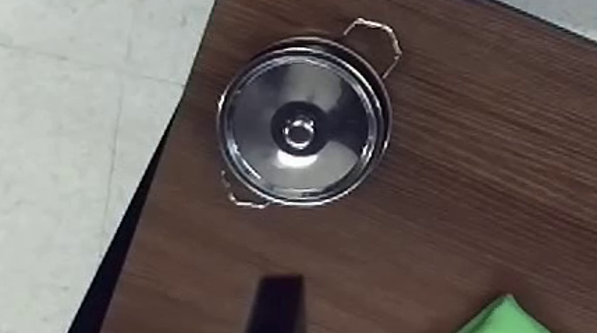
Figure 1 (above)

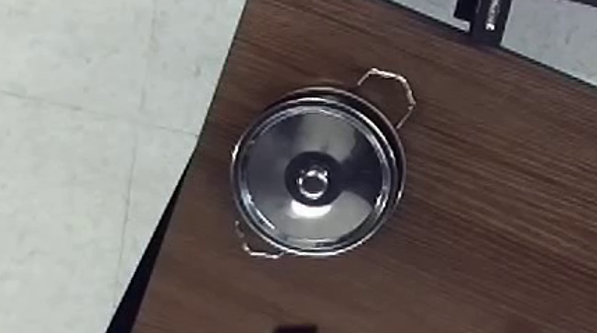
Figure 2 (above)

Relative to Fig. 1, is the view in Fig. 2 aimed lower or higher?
Higher.
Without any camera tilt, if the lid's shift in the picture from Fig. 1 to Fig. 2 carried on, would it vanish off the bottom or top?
Bottom.
